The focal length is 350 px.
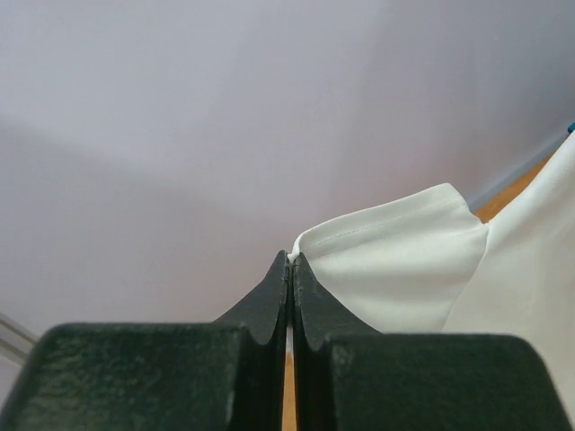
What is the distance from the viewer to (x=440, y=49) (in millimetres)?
598

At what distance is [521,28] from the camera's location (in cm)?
64.6

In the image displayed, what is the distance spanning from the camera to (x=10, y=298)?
0.483m

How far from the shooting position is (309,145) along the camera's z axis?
57.2 centimetres

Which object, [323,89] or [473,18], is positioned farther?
[473,18]

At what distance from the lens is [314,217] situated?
24.82 inches

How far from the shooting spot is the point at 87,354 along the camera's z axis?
0.032m

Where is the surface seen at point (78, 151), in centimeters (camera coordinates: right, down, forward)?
(-27.7, -8.6, 44.7)

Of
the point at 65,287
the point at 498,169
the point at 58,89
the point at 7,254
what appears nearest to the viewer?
the point at 58,89

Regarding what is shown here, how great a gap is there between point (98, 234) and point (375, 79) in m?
0.490

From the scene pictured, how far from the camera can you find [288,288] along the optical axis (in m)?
0.110

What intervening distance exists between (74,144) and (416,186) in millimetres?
583

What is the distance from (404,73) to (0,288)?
2.263 feet

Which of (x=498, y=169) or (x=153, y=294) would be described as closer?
(x=153, y=294)

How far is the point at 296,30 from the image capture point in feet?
1.621

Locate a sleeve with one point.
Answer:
(395, 260)

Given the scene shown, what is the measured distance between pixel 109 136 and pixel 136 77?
83 mm

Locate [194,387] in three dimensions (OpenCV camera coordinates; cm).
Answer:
(-0.9, 1.5, 3.0)
